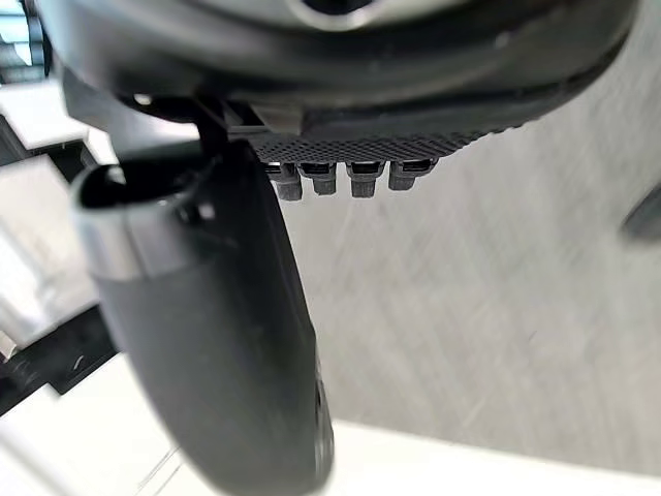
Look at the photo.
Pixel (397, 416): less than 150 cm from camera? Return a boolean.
True

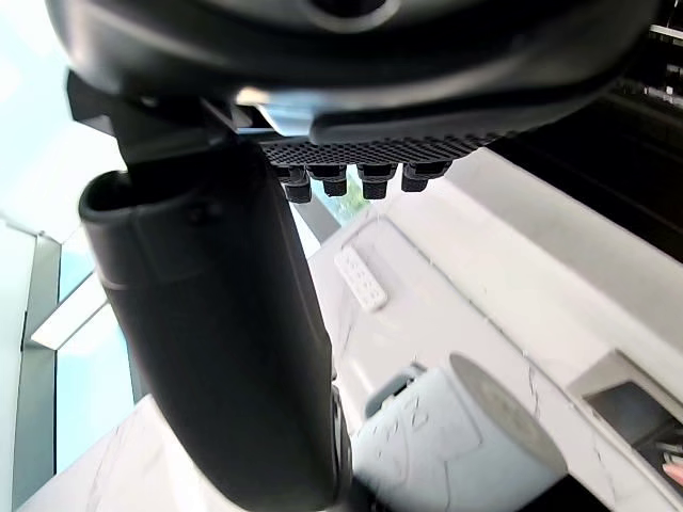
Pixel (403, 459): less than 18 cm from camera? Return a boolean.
True

